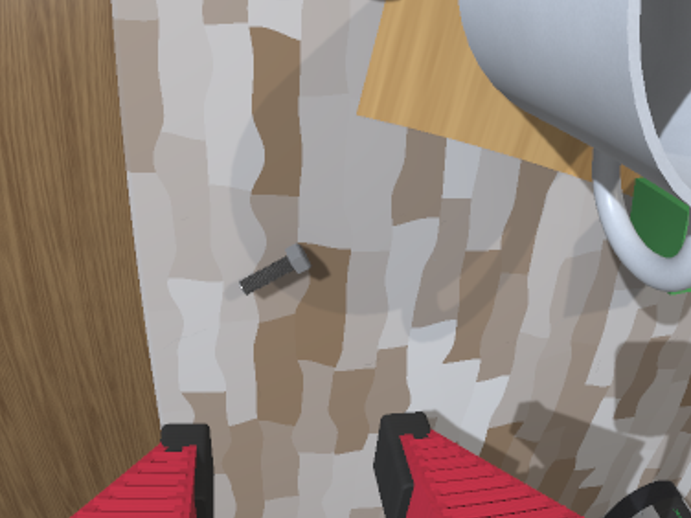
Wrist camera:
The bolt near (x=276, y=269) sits 191 millimeters from the camera.
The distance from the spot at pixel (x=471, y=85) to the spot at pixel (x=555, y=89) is 51 millimeters.
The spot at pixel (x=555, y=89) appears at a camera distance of 134 millimeters.
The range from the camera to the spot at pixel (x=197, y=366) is 211 millimeters.
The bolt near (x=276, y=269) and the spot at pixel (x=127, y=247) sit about 940 millimeters from each other.
